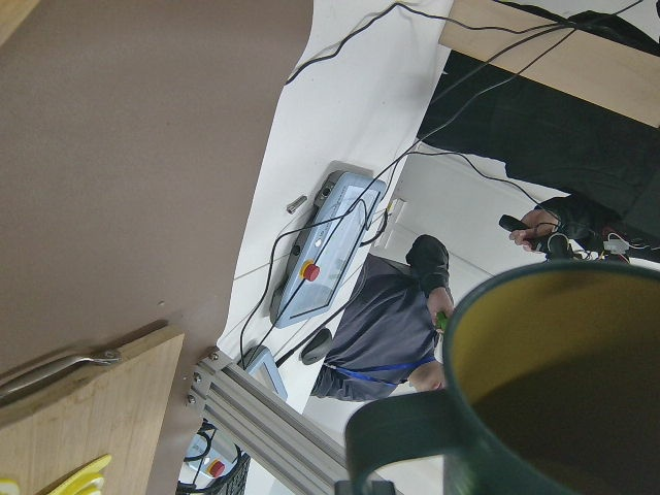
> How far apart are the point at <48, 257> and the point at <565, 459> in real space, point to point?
approx. 27.6 cm
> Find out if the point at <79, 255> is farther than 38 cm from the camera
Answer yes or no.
no
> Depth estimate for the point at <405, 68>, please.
approx. 81.9 cm
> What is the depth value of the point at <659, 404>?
approx. 14.9 cm
